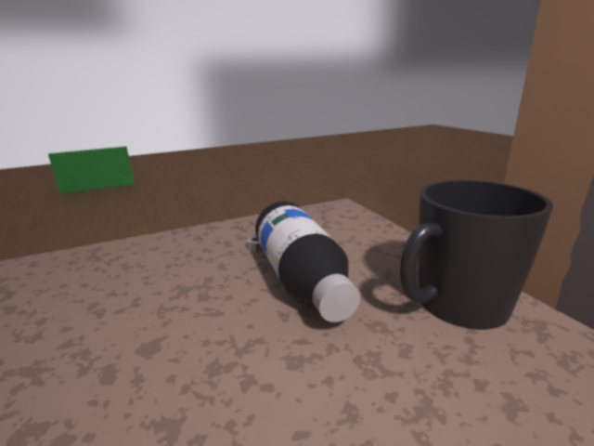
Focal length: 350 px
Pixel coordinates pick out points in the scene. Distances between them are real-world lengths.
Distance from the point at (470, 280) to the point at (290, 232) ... 13.4 cm
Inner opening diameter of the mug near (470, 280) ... 7.5 cm
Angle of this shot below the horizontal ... 23°
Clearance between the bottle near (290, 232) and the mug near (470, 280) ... 2.9 cm
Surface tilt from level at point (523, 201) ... 88°
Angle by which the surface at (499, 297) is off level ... 84°
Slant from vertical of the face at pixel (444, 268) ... 6°
